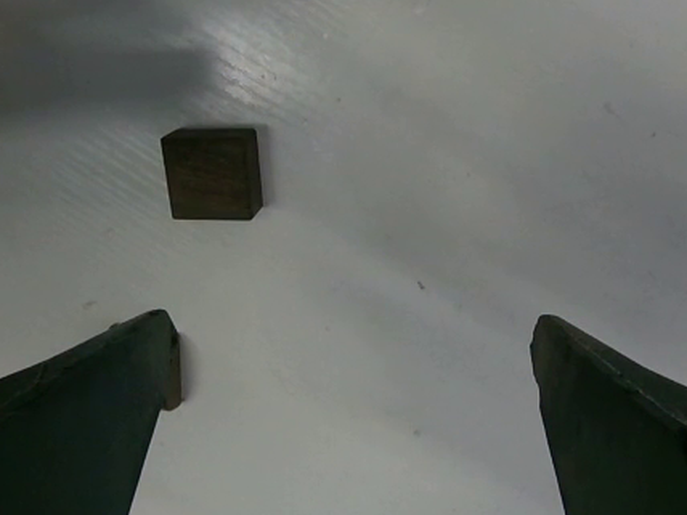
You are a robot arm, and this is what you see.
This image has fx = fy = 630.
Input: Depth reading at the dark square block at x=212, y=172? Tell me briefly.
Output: Maybe 21.9 cm.
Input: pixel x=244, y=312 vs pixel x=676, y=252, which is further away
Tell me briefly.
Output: That would be pixel x=244, y=312.
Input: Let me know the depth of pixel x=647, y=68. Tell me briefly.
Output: I'd estimate 19.5 cm.
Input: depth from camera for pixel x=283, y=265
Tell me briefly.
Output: About 24.5 cm from the camera.
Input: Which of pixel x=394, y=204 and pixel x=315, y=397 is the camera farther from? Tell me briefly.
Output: Pixel x=315, y=397 is farther.
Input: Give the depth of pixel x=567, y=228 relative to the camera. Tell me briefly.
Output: Maybe 22.1 cm.
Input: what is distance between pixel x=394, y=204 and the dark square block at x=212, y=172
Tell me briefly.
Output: Estimated: 6.5 cm.
